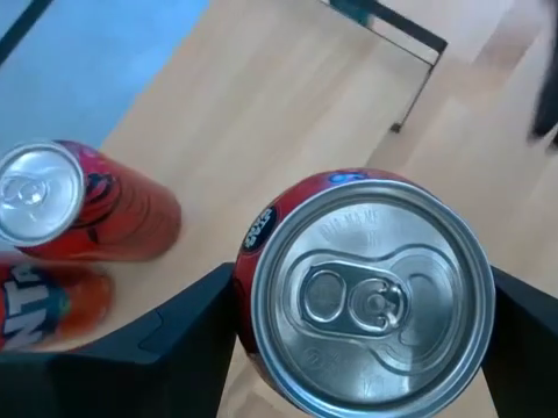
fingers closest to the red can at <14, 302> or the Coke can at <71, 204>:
Coke can
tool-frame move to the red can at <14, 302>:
Left by 165 mm / down by 57 mm / forward by 72 mm
